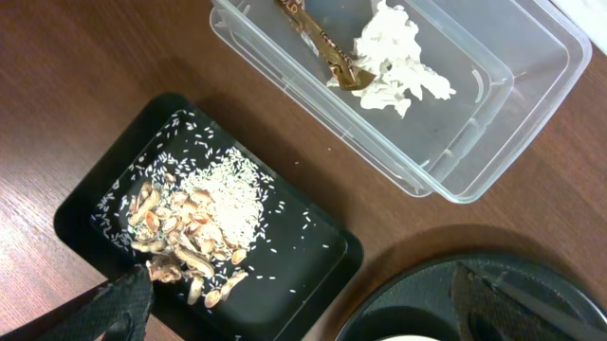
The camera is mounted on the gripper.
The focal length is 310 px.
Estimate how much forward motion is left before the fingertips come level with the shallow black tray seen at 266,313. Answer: About 0.168 metres.
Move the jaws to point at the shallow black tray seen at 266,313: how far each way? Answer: Left by 0.042 metres; down by 0.221 metres.
